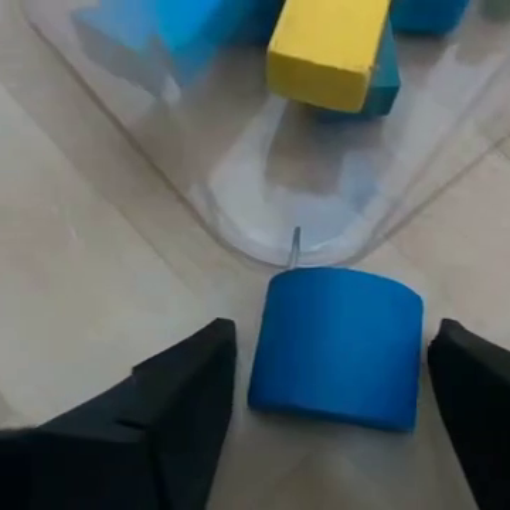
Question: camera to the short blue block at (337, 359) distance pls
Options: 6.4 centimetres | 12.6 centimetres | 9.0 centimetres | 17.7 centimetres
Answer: 9.0 centimetres

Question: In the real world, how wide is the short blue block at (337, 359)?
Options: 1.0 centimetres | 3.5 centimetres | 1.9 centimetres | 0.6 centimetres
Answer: 3.5 centimetres

